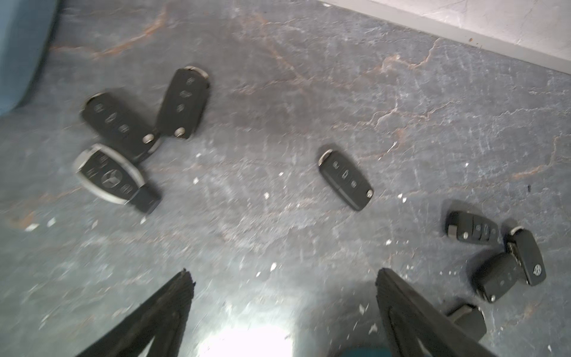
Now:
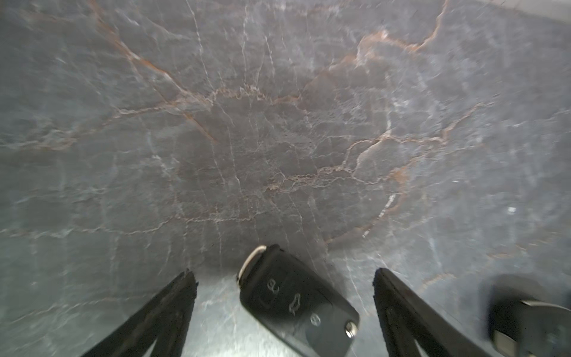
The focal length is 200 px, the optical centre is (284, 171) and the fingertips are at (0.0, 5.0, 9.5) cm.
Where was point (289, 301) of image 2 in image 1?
[342, 172]
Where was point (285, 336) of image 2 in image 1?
[337, 187]
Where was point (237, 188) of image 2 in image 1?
[318, 124]
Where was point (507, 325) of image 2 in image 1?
[453, 219]
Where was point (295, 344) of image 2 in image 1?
[342, 193]
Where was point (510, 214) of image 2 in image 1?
[465, 167]
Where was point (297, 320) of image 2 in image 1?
[345, 182]
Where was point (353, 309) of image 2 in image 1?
[371, 188]
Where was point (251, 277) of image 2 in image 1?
[325, 162]
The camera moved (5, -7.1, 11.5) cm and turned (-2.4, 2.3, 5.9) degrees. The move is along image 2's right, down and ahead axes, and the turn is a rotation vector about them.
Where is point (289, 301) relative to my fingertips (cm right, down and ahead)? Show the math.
In image 1: (342, 172)
Lens distortion: small
Corrected for the turn = (342, 172) rotated by (2.4, -2.3, -5.9) degrees = (333, 158)
Shift in y = 158 - 301 = -143 px
Pixels from centre = 158 - 171 = -13 px
Depth = (focal length * move down - pixels from centre * move ahead) / shift = (200 * (-7.1) - (-13) * 11.5) / (-143) = (-1420 - (-149.5)) / (-143) = -1270.5 / (-143) = 8.9 cm
Right of the camera: about 0.2 cm
Down from the camera: about 5.4 cm
From the fingertips = (right, down, depth) - fingertips = (0.2, 5.4, 8.9) - (0.0, 5.0, 9.5) = (0.2, 0.4, -0.6) cm
Would closing now pinch that exact spot? yes
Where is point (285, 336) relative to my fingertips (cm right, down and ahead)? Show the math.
In image 1: (337, 187)
Lens distortion: small
Corrected for the turn = (337, 187) rotated by (2.4, -2.3, -5.9) degrees = (329, 173)
Shift in y = 173 - 336 = -163 px
Pixels from centre = 173 - 171 = 2 px
Depth = (focal length * move down - pixels from centre * move ahead) / shift = (200 * (-7.1) - 2 * 11.5) / (-163) = (-1420 - 23) / (-163) = -1443 / (-163) = 8.9 cm
Right of the camera: about 0.0 cm
Down from the camera: about 7.0 cm
From the fingertips = (right, down, depth) - fingertips = (0.0, 7.0, 8.9) - (0.0, 5.0, 9.5) = (0.0, 2.0, -0.6) cm
Would closing now pinch that exact spot? maybe
